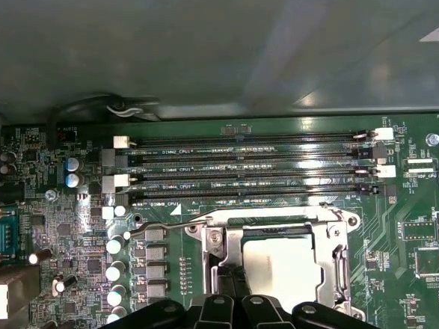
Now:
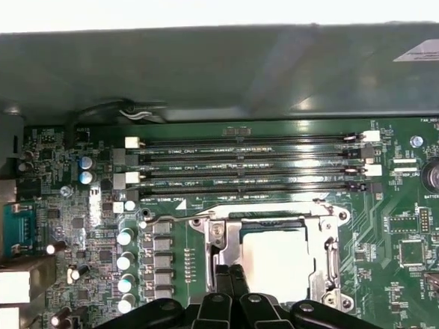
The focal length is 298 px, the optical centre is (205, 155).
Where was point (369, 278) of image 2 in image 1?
[381, 289]
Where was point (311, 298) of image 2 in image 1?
hidden
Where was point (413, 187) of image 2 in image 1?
[430, 189]
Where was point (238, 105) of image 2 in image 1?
[237, 101]
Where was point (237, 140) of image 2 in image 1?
[236, 140]
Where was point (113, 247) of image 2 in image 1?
[102, 255]
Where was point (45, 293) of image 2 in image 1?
[29, 306]
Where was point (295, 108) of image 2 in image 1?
[299, 103]
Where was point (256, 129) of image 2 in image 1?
[257, 127]
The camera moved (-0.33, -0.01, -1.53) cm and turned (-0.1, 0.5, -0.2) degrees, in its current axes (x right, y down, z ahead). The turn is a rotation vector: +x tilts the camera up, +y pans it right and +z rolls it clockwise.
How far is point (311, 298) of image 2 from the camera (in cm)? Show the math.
Same point in image 1: hidden, so can't triangulate
Estimated depth ≈ 18.0 cm
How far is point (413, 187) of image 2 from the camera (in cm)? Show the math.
Same point in image 1: (430, 189)
Lens distortion: small
Corrected for the turn = (430, 189) rotated by (0.1, -0.5, 0.2) degrees = (426, 189)
Shift in x = 426 − 413 = 13 px
Pixels from centre = 426 − 205 = 221 px
Depth = (focal length × move right − pixels from centre × move ahead) / shift = (298 × (-0.33) − 221 × (-1.53)) / 13 = (-98.34 − (-338.13)) / 13 = 239.79 / 13 = 18.4 cm
